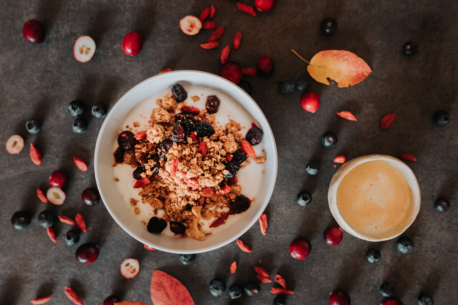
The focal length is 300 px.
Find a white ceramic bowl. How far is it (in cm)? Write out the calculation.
Location: (109, 175)
Opposite edges: (135, 86), (224, 244)
Span in pixels = √((224 - 135)² + (244 - 86)²) = 181 px
Actual span ≈ 14.6 cm
Distance = focal length · actual span / span in pixels = 300 · 14.6 / 181 = 24.2 cm
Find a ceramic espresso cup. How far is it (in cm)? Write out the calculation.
Location: (374, 193)
Opposite edges: (327, 195), (419, 200)
Span in pixels = √((419 - 327)² + (200 - 195)²) = 92 px
Actual span ≈ 7.6 cm
Distance = focal length · actual span / span in pixels = 300 · 7.6 / 92 = 24.8 cm
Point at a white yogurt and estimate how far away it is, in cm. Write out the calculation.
Location: (223, 117)
Opposite edges: (113, 171), (261, 143)
Span in pixels = √((261 - 113)² + (171 - 143)²) = 151 px
Actual span ≈ 12.7 cm
Distance = focal length · actual span / span in pixels = 300 · 12.7 / 151 = 25.2 cm
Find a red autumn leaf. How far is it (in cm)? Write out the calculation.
Location: (168, 290)
Opposite edges: (151, 279), (194, 304)
Span in pixels = √((194 - 151)² + (304 - 279)²) = 50 px
Actual span ≈ 4.7 cm
Distance = focal length · actual span / span in pixels = 300 · 4.7 / 50 = 28.2 cm
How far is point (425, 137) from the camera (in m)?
0.28
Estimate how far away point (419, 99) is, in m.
0.28
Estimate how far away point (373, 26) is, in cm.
27.5
